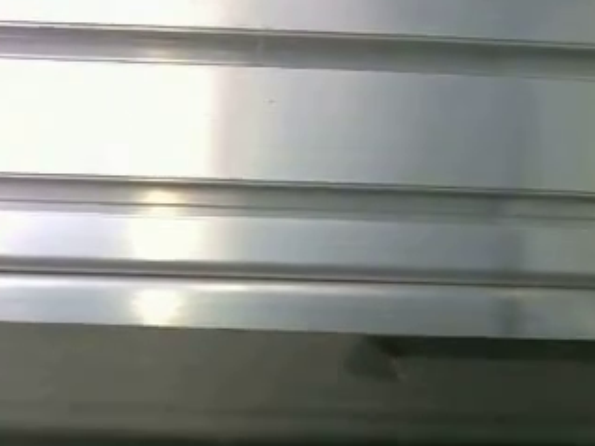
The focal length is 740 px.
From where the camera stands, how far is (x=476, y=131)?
0.206 metres

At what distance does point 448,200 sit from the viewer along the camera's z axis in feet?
0.687

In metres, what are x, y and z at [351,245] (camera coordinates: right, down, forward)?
(0.016, 0.007, 0.211)

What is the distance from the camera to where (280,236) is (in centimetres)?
21.3

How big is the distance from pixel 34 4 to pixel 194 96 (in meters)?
0.047

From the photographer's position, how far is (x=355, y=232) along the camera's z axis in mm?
211

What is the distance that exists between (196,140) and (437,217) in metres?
0.070

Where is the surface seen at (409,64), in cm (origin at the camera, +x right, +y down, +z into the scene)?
(3.2, -4.4, 20.8)

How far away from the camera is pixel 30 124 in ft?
0.694

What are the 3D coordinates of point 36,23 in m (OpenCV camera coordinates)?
(-0.067, -0.052, 0.210)

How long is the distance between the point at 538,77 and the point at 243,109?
3.24 inches

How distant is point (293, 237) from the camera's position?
21.2cm

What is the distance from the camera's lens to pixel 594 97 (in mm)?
204

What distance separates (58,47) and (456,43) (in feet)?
0.347

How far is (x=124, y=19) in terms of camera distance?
209 millimetres

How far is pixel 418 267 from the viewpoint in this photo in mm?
209
